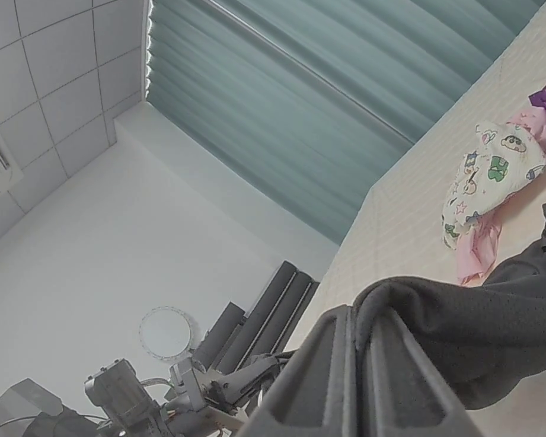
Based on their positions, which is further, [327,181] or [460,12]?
[327,181]

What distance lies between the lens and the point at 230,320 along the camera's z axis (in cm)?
276.7

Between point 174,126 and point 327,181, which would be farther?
point 174,126

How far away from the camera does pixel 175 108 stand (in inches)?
125.48

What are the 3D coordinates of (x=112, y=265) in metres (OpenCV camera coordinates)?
(-1.581, 0.495, 3.002)

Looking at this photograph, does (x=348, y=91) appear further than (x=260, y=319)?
No

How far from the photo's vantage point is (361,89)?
185.6 cm

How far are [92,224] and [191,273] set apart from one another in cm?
113.8

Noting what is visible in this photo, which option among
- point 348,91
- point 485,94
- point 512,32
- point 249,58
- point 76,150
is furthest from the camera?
point 76,150

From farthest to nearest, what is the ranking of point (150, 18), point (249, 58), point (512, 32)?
point (150, 18) > point (249, 58) > point (512, 32)

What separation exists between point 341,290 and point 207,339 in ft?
5.916

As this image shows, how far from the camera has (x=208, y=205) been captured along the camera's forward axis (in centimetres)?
317.9

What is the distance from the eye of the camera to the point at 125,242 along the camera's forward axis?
3.125 m

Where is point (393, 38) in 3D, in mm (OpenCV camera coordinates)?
(676, -1038, 1480)

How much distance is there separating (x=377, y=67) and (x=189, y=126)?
2.223 m

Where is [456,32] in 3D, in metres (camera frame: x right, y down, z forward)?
(0.967, -0.989, 1.244)

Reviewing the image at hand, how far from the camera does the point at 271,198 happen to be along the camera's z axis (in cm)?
331.8

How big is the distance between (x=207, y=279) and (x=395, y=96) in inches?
96.03

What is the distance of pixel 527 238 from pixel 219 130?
2.929 m

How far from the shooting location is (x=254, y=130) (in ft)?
8.987

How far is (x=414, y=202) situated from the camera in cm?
103.7

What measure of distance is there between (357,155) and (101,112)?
2635 mm

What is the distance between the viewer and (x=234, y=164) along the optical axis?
3.267 meters
